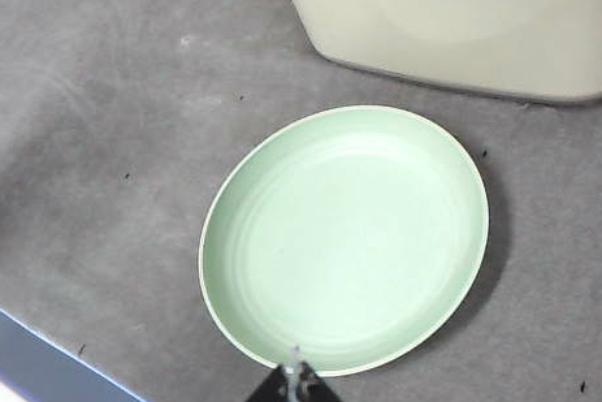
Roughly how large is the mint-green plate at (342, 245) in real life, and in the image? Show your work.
Real span ≈ 19.4 cm
Opposite edges: (208, 308), (478, 173)
Span in the image = √((478 − 208)² + (308 − 173)²) = 302 px
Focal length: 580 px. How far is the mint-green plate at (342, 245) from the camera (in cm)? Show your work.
Distance from the camera = focal length × real span / span in the image = 580 × 19.4 / 302 = 37.3 cm
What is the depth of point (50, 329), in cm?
46.7
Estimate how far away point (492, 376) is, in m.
0.34
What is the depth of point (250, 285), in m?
0.41
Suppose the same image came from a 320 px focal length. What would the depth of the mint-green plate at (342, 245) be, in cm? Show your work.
Distance from the camera = focal length × real span / span in the image = 320 × 19.4 / 302 = 20.6 cm
